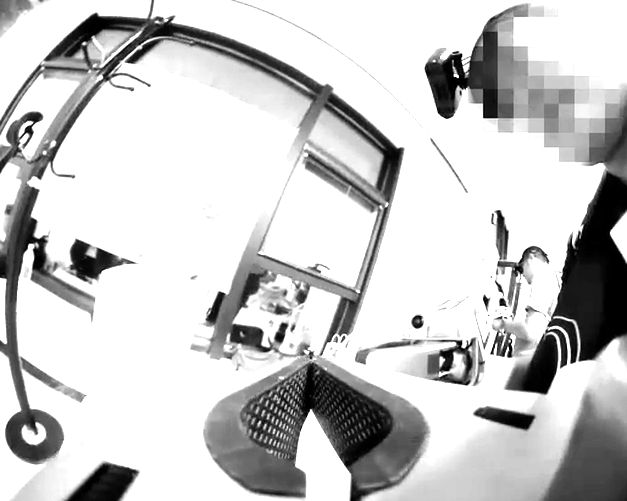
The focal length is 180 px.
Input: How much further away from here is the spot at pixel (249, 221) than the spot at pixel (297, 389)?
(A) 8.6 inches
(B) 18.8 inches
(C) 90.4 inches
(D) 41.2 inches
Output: (D) 41.2 inches
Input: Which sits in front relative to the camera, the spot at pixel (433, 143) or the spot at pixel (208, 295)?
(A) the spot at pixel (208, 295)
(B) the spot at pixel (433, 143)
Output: (A) the spot at pixel (208, 295)
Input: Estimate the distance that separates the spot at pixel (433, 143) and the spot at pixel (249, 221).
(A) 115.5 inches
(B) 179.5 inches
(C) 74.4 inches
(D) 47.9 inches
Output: (C) 74.4 inches
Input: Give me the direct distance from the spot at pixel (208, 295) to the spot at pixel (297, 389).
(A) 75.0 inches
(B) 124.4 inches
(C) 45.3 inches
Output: (C) 45.3 inches
